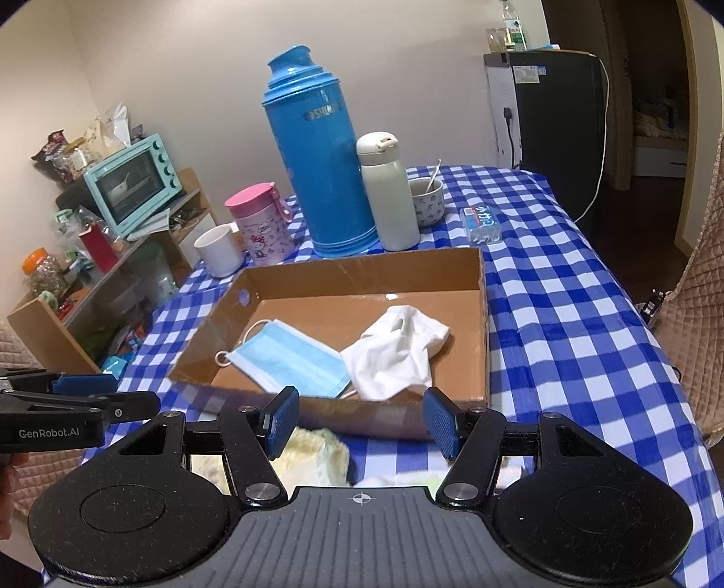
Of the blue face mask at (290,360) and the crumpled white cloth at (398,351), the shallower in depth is the crumpled white cloth.
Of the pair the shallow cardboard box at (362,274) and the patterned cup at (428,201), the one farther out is the patterned cup.
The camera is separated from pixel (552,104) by 67 centimeters.
